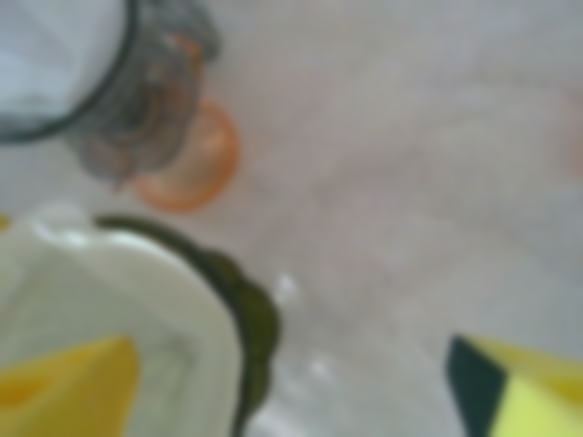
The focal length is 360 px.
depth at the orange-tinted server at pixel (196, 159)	31 cm
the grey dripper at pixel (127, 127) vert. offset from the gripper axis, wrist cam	3 cm up
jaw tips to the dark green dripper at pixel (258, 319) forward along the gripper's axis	8 cm
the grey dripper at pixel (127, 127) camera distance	21 cm
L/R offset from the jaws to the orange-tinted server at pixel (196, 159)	8 cm to the left
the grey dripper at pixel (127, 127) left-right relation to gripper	left
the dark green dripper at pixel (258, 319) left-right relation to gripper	left
